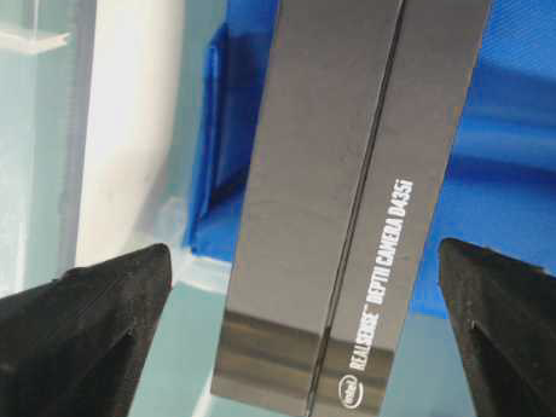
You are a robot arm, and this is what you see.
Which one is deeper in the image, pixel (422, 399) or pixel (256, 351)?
pixel (422, 399)
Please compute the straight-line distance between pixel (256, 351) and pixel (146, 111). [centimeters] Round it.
8
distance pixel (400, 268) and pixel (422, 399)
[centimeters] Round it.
16
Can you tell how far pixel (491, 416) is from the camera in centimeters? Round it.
13
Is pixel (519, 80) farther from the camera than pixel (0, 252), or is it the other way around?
pixel (519, 80)
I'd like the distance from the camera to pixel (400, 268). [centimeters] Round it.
22
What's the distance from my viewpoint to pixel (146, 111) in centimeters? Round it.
24
